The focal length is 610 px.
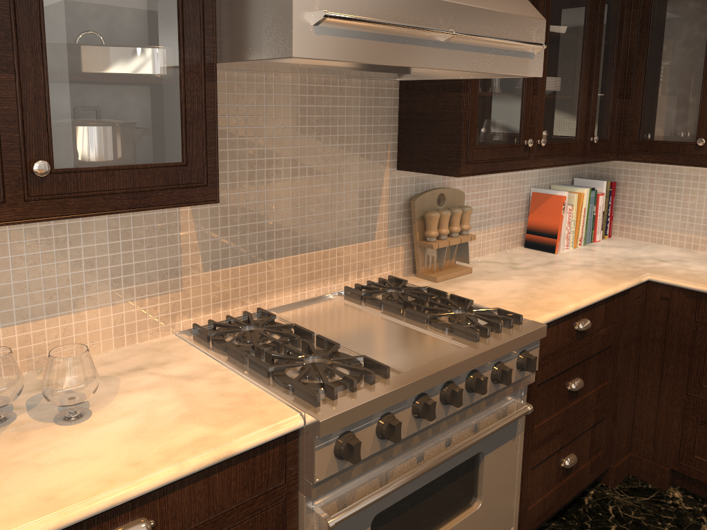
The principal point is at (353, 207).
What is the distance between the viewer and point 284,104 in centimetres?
194

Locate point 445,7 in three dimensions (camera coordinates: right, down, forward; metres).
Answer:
(0.23, -0.49, 1.50)

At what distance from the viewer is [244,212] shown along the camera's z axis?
1894 mm

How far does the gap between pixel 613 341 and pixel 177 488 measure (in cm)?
186

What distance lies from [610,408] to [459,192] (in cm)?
107

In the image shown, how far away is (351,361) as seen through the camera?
5.20 ft

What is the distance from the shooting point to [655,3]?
2712 millimetres

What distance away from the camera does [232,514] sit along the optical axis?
1262mm

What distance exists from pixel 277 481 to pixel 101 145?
0.82 m

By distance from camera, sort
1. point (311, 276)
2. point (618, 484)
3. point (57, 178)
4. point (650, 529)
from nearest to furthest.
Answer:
point (57, 178), point (311, 276), point (650, 529), point (618, 484)

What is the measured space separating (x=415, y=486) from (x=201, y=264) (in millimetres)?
868

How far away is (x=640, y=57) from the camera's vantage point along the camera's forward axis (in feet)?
9.12

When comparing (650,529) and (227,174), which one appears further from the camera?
(650,529)

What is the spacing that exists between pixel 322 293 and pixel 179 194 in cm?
86

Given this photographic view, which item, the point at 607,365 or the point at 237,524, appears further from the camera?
the point at 607,365

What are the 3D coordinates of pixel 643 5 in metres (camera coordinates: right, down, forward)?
(1.31, -0.91, 2.75)

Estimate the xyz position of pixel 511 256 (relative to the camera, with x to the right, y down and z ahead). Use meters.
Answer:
(0.72, 0.22, 2.79)

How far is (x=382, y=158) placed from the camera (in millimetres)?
2267

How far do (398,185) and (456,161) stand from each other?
0.31 meters

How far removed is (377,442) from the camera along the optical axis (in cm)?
146

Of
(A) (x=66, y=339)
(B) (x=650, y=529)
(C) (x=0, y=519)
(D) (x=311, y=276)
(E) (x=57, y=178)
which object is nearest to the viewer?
(C) (x=0, y=519)

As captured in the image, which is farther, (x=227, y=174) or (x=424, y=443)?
(x=227, y=174)

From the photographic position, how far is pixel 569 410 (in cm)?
224
